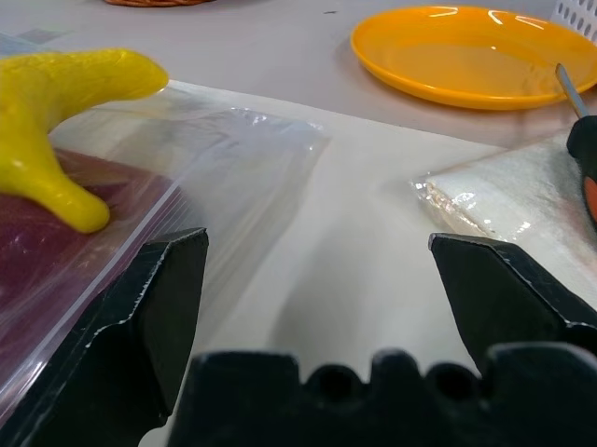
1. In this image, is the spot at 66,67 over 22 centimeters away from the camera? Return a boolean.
false
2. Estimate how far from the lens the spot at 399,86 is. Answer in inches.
10.3 inches
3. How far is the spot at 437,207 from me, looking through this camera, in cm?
16.5 centimeters
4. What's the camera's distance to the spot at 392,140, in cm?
22.4 centimeters
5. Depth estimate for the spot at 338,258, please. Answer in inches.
6.3 inches
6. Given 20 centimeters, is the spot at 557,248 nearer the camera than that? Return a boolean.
true
